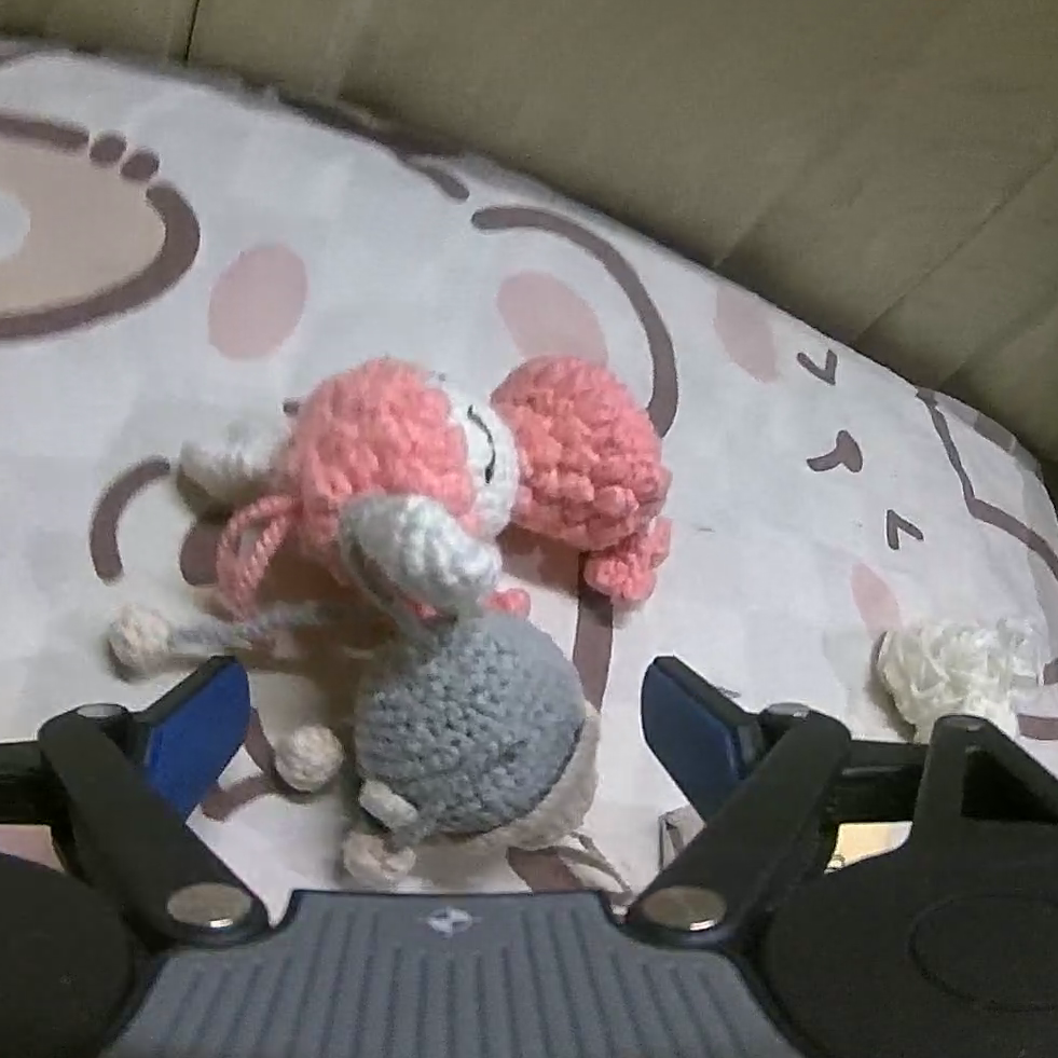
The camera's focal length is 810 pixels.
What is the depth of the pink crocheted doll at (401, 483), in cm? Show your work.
True size ≈ 12.1 cm
Edge pixels: (205, 491), (668, 473)
Apparent size = √((668 - 205)² + (491 - 473)²) = 463 px
Distance from the camera = focal length · true size / apparent size = 810 · 12.1 / 463 = 21.2 cm
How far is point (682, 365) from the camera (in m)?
0.305
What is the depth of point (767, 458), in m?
0.300
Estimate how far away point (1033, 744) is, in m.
0.289
